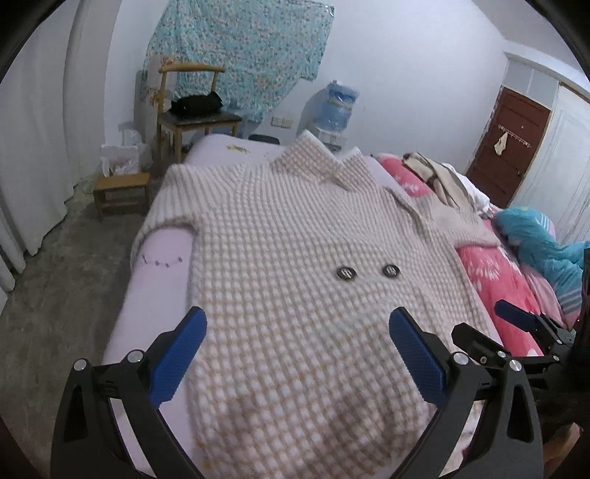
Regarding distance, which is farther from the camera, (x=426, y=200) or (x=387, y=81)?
(x=387, y=81)

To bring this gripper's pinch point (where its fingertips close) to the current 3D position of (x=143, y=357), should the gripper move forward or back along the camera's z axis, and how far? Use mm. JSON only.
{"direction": "back", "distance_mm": 69}

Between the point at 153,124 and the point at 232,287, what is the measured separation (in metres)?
1.624

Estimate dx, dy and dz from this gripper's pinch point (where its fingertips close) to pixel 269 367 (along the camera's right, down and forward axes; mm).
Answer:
(-22, 68, 47)

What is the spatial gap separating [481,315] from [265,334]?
1.188 feet

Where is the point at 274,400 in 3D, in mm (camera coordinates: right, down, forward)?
(-17, 123, 154)

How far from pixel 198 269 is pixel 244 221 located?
106 millimetres

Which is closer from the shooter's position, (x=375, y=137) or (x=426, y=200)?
(x=426, y=200)

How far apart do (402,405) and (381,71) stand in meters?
2.166

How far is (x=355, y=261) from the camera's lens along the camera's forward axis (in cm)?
31.7

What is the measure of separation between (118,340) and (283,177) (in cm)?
40.7

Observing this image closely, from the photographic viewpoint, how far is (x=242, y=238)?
29.0cm

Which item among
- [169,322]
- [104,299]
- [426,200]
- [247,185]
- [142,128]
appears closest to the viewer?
[169,322]

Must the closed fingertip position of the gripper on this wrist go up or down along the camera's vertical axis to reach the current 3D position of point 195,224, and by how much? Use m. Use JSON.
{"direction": "up", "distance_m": 0.067}

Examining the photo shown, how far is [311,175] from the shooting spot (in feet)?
1.561

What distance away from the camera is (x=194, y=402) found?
0.471 feet

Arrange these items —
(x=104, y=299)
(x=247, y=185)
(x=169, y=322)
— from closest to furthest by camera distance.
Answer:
(x=169, y=322)
(x=247, y=185)
(x=104, y=299)

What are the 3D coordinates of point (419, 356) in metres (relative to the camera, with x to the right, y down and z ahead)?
(0.050, 0.043, 0.073)

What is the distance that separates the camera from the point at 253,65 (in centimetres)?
127.5

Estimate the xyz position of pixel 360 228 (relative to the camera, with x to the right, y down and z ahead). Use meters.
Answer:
(0.113, -0.035, 0.383)

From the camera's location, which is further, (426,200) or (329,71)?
(329,71)

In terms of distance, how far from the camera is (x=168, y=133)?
1346mm

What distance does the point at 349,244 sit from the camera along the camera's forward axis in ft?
1.098

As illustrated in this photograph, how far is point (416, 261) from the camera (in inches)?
14.48

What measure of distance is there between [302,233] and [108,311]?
0.740m

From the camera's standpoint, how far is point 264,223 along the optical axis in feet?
1.070

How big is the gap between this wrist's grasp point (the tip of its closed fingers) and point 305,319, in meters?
0.106
